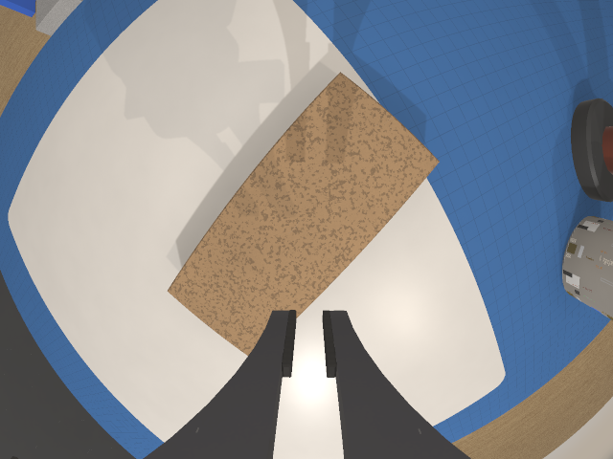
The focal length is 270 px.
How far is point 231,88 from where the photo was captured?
13.8 cm

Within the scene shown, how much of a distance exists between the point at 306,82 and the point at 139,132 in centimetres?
11.3

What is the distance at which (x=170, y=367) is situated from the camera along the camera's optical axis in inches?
7.13

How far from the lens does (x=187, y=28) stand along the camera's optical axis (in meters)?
0.130

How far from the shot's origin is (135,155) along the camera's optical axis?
14.9cm

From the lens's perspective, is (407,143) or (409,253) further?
(409,253)

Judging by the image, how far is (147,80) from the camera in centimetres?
13.8

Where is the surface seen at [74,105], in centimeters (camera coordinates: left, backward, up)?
(19.1, -14.2, 10.2)

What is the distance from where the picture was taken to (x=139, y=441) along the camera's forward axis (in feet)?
0.717

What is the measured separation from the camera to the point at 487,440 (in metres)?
1.373

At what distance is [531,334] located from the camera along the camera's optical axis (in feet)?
0.534

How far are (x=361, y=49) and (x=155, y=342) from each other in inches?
10.07

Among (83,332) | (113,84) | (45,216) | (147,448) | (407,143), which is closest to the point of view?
(407,143)

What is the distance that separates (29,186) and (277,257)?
26.7 cm

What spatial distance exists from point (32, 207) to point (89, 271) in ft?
0.350

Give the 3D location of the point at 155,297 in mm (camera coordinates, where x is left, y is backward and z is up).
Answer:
(110, -168, -50)

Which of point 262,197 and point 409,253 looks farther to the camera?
point 409,253
